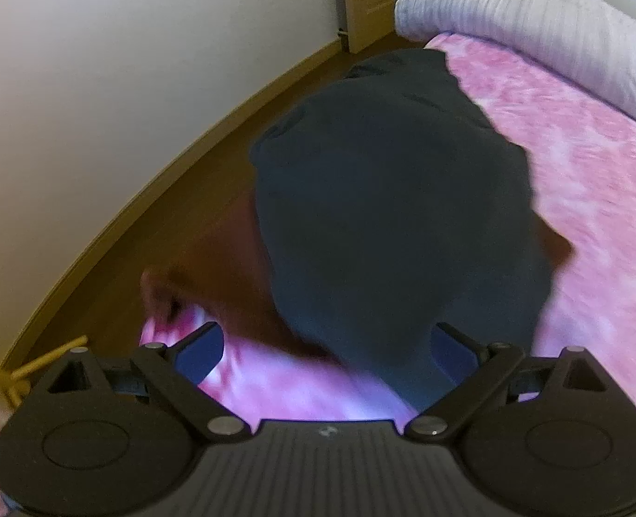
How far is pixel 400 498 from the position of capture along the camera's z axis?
4.4 centimetres

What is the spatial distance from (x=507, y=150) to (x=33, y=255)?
1.25 metres

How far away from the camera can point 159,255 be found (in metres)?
1.08

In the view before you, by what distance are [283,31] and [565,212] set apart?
1.27 meters

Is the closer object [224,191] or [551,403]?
[551,403]

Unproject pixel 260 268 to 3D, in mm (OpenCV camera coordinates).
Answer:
(-59, 10, 357)

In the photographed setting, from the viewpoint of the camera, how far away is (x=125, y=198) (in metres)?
1.08

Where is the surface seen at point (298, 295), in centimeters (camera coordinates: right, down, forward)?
(-1.8, 3.4, 32.1)

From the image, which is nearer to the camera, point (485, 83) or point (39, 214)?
point (485, 83)

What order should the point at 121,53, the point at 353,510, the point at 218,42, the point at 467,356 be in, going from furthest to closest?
the point at 218,42 → the point at 121,53 → the point at 467,356 → the point at 353,510

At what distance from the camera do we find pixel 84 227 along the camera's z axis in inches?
38.93

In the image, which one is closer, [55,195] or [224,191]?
[55,195]

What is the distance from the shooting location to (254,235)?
377mm

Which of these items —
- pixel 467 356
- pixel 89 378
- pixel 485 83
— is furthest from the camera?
pixel 485 83

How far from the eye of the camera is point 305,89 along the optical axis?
1407 millimetres

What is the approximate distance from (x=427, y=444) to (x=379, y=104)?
403 mm

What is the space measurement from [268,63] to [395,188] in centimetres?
118.1

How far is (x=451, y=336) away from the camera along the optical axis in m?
0.12

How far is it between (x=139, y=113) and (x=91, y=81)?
215 mm

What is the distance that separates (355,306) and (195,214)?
97.6cm

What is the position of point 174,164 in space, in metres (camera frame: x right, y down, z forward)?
(-0.525, -0.337, 1.168)

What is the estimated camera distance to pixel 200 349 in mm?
114

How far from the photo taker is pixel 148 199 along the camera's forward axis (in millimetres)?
1150
